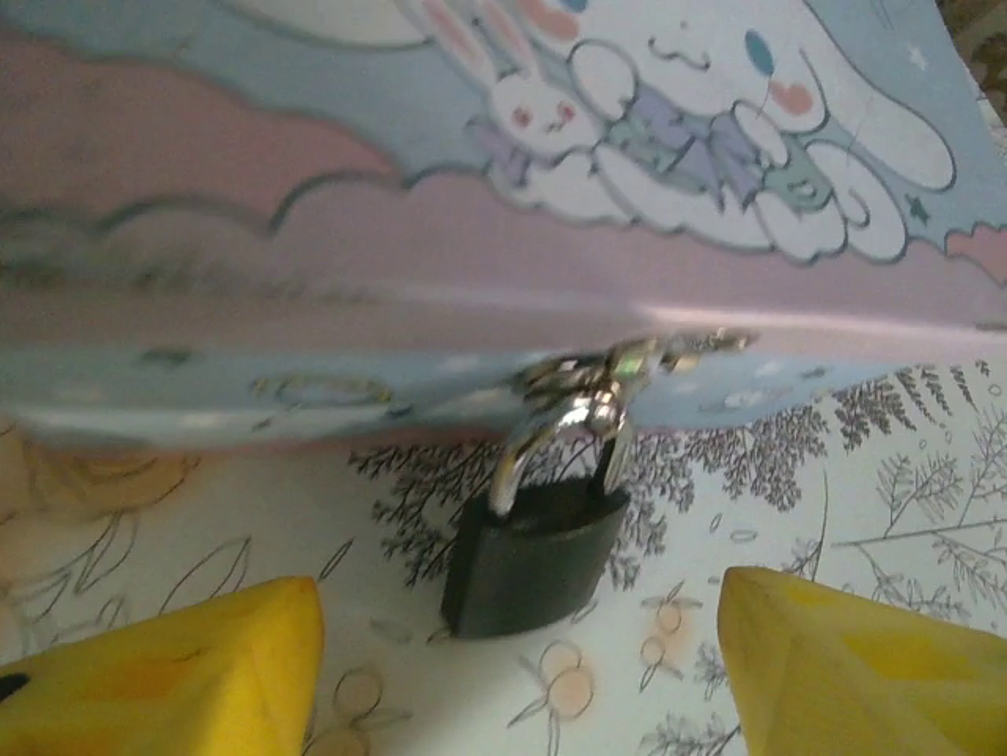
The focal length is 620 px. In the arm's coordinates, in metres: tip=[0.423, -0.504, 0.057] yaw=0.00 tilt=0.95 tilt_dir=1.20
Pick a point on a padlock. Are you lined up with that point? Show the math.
Padlock: pixel (532, 544)
Going straight down, the gripper lands at: (478, 608)
Gap right in the picture ≈ 0.004 m
Gap up in the picture ≈ 0.010 m
Picture right, in the arm's axes = (cos(yaw), sin(yaw)) = (cos(0.00), sin(0.00)) = (1.000, 0.000)
Picture up, in the arm's axes = (-sin(yaw), cos(yaw)) = (0.000, 1.000)
Move = gap right × picture right + gap up × picture up = 0.004 × (1.000, 0.000) + 0.010 × (0.000, 1.000) = (0.004, 0.010) m
New position = tip + move = (0.423, -0.504) + (0.004, 0.010) = (0.427, -0.494) m
Distance to move = √(0.004² + 0.010²) = 0.011 m
Lined up (within 0.02 m)? 0.011 < 0.02, so yes
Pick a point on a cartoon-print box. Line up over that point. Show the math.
Cartoon-print box: pixel (295, 219)
Going straight down, the gripper lands at: (478, 608)
Gap right in the picture ≈ -0.043 m
Gap up in the picture ≈ 0.027 m
Picture right, in the arm's axes = (cos(yaw), sin(yaw)) = (cos(0.00), sin(0.00)) = (1.000, 0.000)
Picture up, in the arm's axes = (-sin(yaw), cos(yaw)) = (0.000, 1.000)
Move = gap right × picture right + gap up × picture up = -0.043 × (1.000, 0.000) + 0.027 × (0.000, 1.000) = (-0.043, 0.027) m
New position = tip + move = (0.423, -0.504) + (-0.043, 0.027) = (0.380, -0.477) m
Distance to move = √((-0.043)² + 0.027²) = 0.051 m
Lined up already (within 0.02 m)? 0.051 ≥ 0.02, so no
